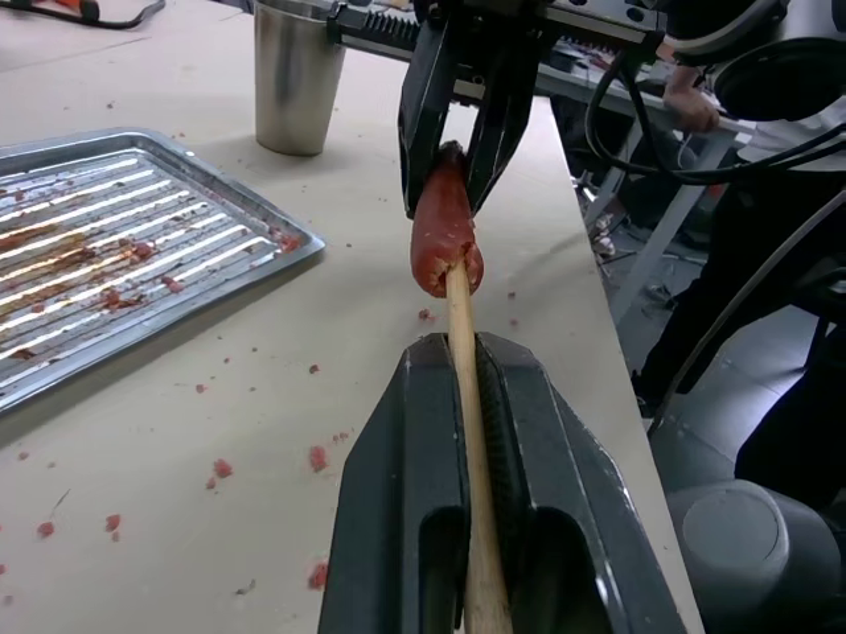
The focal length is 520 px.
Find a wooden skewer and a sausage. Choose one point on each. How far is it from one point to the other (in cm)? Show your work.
Wooden skewer: pixel (485, 613), depth ~ 6.3 cm
Sausage: pixel (442, 231), depth ~ 12.8 cm
Offset across the image ~ 5.7 cm
Depth offset = 12.8 - 6.3 = 6.5 cm
Straight-line distance = sqrt(offset across the image**2 + depth offset**2) = sqrt(5.7**2 + 6.5**2) = 8.6 cm
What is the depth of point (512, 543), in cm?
6.3
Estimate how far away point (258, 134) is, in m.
0.37
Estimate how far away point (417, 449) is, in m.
0.06
